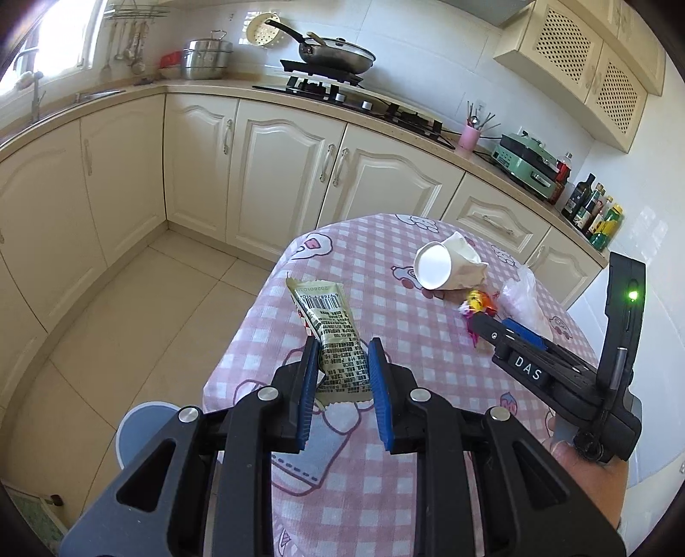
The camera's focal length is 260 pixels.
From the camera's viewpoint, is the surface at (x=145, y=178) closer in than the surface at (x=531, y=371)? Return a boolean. false
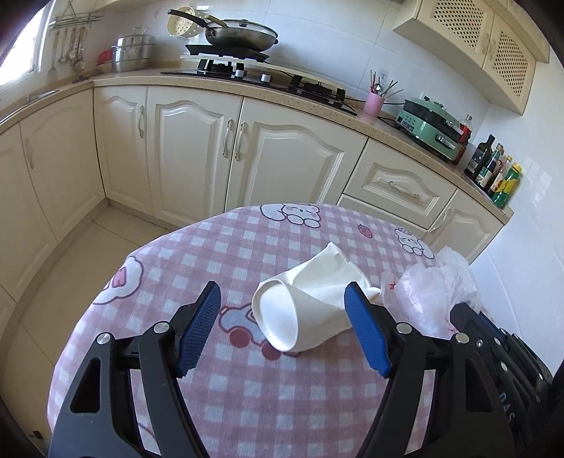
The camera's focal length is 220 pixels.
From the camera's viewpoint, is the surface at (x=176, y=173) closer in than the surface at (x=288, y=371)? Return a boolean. false
